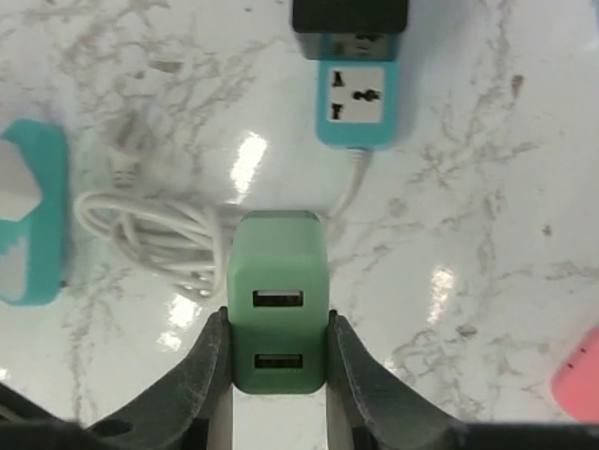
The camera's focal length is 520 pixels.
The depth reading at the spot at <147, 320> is 0.399 metres.
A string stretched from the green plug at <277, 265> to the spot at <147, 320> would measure 0.303 metres.
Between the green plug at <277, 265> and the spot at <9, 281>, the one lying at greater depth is the spot at <9, 281>.
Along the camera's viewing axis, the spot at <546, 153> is 0.334 metres out.
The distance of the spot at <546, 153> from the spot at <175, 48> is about 0.263 metres.
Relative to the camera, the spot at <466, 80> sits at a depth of 0.341 metres.
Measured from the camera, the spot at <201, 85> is 0.376 metres away.
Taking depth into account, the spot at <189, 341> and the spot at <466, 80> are 0.269 metres apart.
